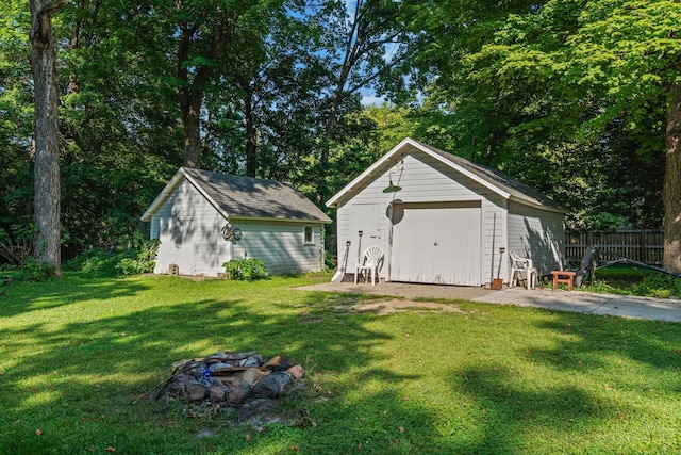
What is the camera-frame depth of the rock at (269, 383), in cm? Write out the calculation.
Opposite edges: (252, 385), (291, 385)
Real size across the line of sight ≈ 33.6 cm
Apparent size = 291 - 252 = 39 px
Focal length ≈ 430 px
Distance from the camera = focal length * real size / apparent size = 430 * 33.6 / 39 = 370.5 cm
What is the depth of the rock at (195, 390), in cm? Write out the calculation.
Opposite edges: (184, 391), (206, 391)
Real size across the line of sight ≈ 17.9 cm
Apparent size = 206 - 184 = 22 px
Distance from the camera = focal length * real size / apparent size = 430 * 17.9 / 22 = 349.9 cm
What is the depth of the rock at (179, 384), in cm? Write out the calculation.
Opposite edges: (187, 374), (170, 394)
Real size across the line of sight ≈ 22.4 cm
Apparent size = sqrt((187 - 170)^2 + (394 - 374)^2) = 26 px
Distance from the camera = focal length * real size / apparent size = 430 * 22.4 / 26 = 370.5 cm
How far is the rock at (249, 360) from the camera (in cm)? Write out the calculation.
Opposite edges: (238, 363), (262, 361)
Real size across the line of sight ≈ 23.9 cm
Apparent size = sqrt((262 - 238)^2 + (363 - 361)^2) = 24 px
Distance from the camera = focal length * real size / apparent size = 430 * 23.9 / 24 = 428.2 cm
